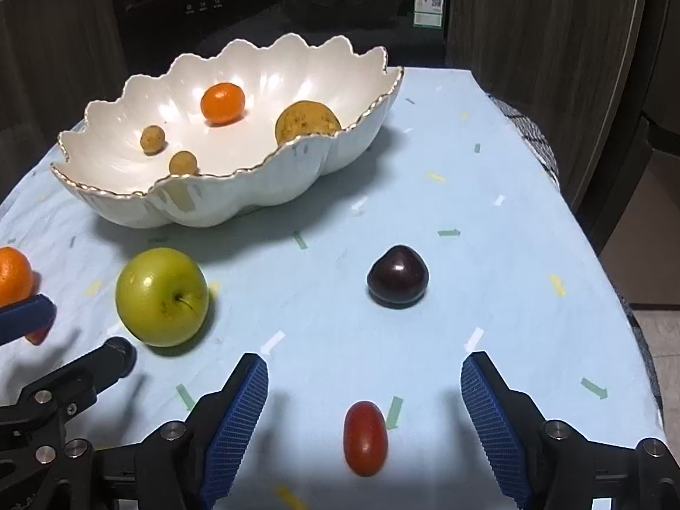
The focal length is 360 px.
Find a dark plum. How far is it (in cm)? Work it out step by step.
Location: (397, 277)
Endpoints: (375, 301), (422, 258)
Apparent size = sqrt((422 - 375)^2 + (301 - 258)^2) = 64 px
Real size: about 3.1 cm
Distance from the camera = focal length * real size / apparent size = 360 * 3.1 / 64 = 17.4 cm
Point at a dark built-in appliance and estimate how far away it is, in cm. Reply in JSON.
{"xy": [300, 6], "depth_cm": 44.4}
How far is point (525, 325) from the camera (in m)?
0.166
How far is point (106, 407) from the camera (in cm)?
13.5
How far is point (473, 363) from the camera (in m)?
0.107
